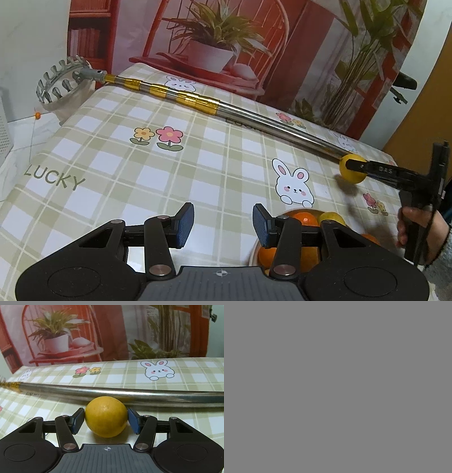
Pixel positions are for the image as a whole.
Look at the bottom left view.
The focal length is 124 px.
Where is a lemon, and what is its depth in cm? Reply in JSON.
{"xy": [106, 416], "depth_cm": 12.2}
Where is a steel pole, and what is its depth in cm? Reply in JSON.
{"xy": [128, 396], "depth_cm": 19.1}
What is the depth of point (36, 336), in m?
0.540
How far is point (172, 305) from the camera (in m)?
0.361
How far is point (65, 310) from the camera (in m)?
0.446
